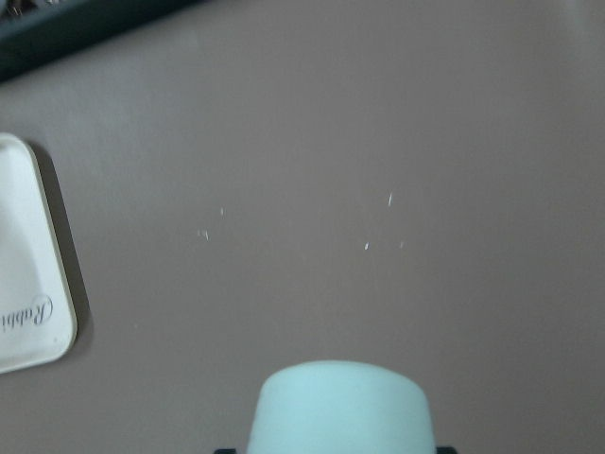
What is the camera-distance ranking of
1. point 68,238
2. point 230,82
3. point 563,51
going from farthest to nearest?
point 68,238 > point 230,82 > point 563,51

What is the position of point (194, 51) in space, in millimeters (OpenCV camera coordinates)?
(-97, -159, 392)

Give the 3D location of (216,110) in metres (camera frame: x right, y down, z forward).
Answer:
(-0.077, -0.106, 0.390)

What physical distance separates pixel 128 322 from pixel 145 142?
170 mm

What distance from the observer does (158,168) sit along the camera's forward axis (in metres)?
0.405

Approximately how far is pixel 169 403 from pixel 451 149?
0.335 metres

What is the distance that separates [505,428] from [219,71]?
378 millimetres

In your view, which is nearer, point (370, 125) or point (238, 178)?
point (370, 125)

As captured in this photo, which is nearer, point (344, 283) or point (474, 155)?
point (474, 155)

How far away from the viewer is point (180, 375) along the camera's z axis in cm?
40.5

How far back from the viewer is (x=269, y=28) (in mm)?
376

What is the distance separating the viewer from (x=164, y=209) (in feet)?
1.328

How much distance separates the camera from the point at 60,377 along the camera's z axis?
17.09 inches

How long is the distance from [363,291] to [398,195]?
0.277 feet

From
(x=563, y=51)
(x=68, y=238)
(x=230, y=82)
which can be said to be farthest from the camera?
(x=68, y=238)

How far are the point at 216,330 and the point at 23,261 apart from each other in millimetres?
215

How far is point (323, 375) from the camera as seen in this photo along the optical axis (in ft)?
0.436

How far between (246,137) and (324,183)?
0.081 metres

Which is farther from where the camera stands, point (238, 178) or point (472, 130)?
point (238, 178)

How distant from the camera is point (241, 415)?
1.288 ft

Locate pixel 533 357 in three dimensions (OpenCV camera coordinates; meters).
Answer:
(0.177, 0.099, 0.337)

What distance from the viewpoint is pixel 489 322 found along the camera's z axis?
1.129ft

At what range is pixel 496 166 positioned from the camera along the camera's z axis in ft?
1.114
